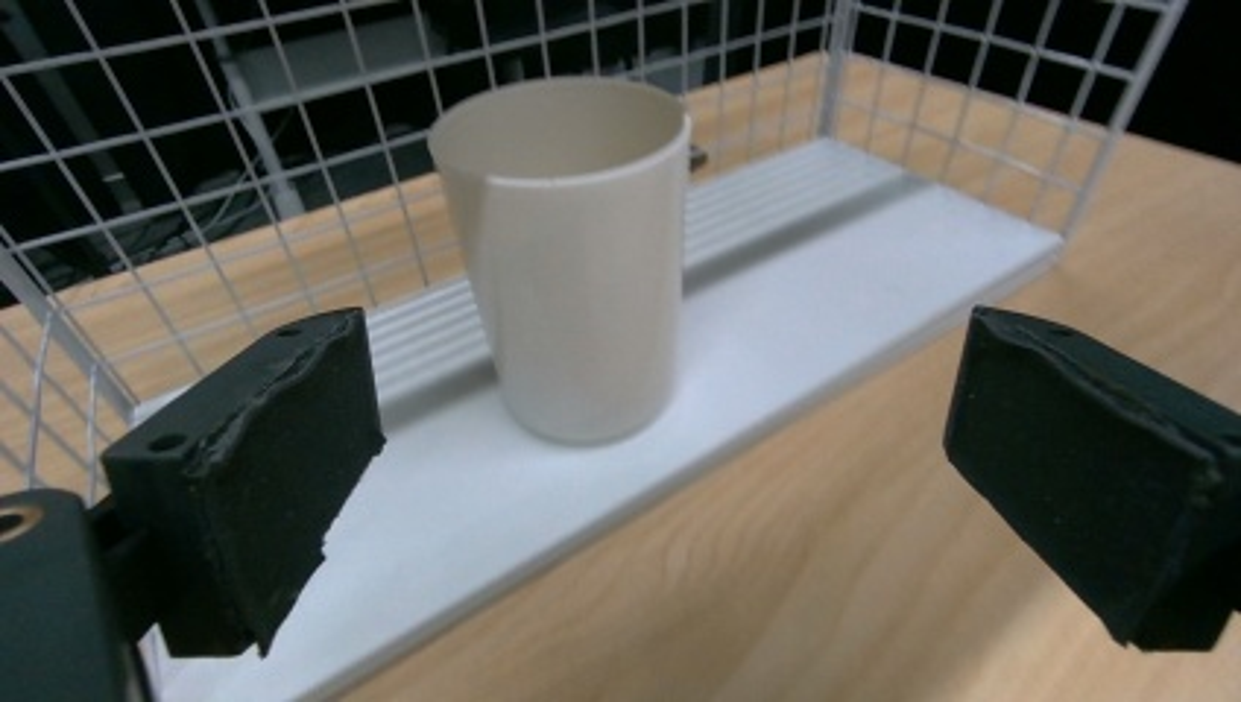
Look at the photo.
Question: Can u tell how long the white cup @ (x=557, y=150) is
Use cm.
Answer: Roughly 11.7 centimeters.

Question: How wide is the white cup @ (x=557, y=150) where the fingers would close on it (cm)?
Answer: Roughly 6.2 centimeters.

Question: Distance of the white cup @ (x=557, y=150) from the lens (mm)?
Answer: Roughly 215 millimeters.

